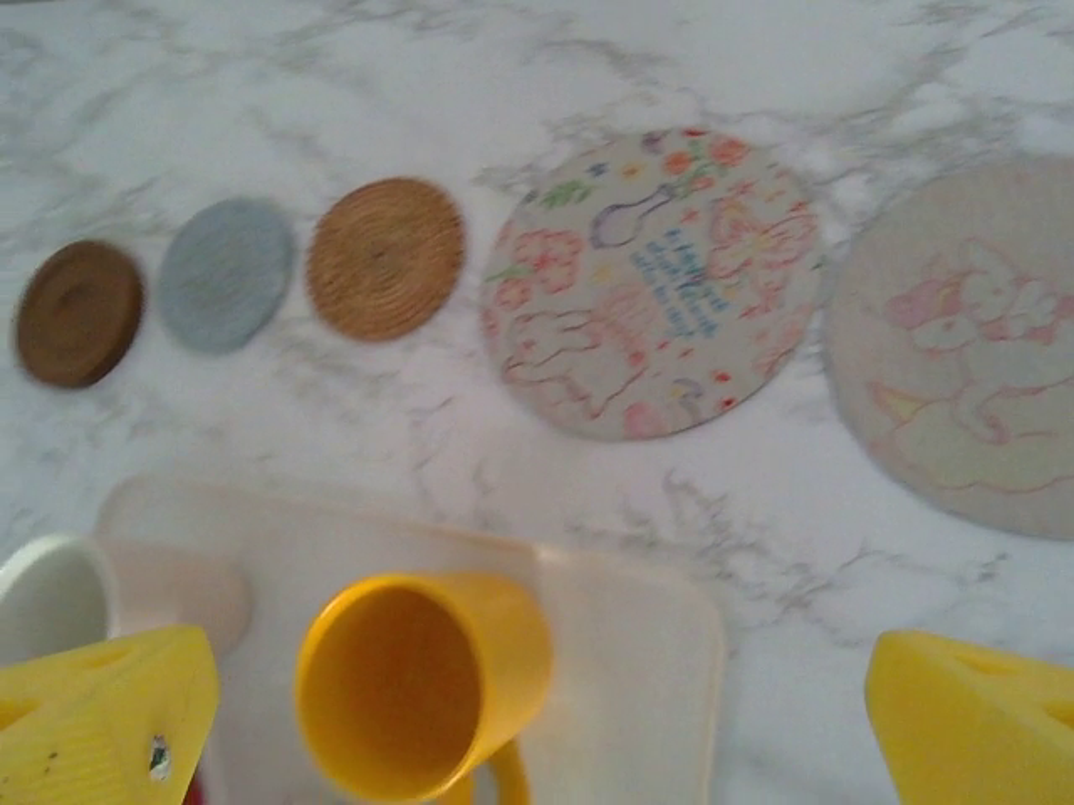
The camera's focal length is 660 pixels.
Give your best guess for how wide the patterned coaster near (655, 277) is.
18.3 cm
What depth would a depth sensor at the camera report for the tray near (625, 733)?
30.5 cm
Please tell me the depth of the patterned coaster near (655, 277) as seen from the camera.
35.3 cm
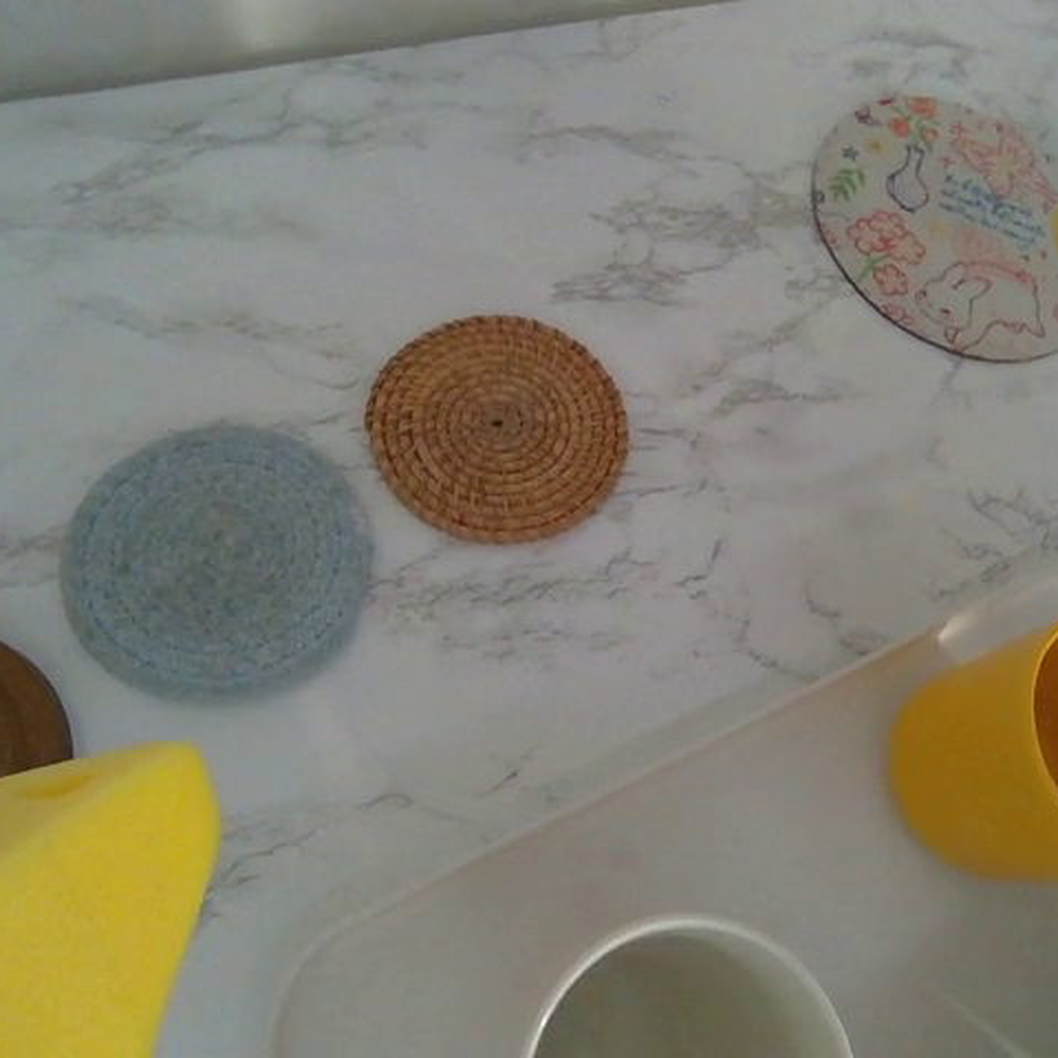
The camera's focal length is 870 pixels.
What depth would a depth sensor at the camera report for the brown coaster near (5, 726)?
27.5 cm
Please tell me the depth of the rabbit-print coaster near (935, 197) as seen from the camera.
47.7 cm
